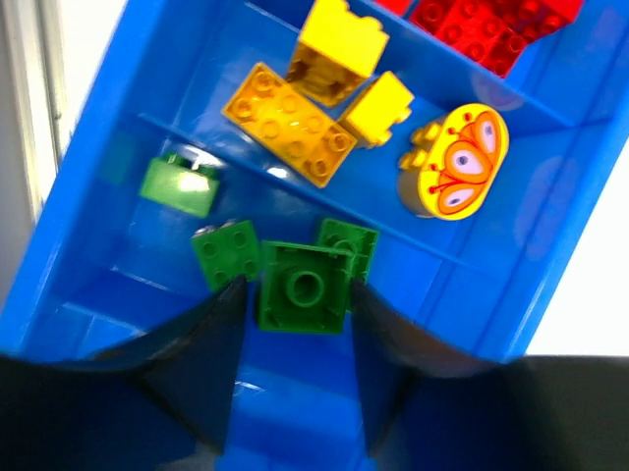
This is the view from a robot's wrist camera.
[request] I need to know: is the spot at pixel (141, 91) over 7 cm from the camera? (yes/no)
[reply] yes
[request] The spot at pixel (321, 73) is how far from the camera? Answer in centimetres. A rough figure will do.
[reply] 18
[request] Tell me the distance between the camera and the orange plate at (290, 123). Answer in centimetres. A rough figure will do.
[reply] 20
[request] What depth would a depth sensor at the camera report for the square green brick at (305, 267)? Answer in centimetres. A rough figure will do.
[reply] 15
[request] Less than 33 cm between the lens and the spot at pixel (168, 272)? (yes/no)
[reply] yes
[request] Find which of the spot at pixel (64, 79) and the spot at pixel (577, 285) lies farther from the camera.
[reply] spot at pixel (577, 285)
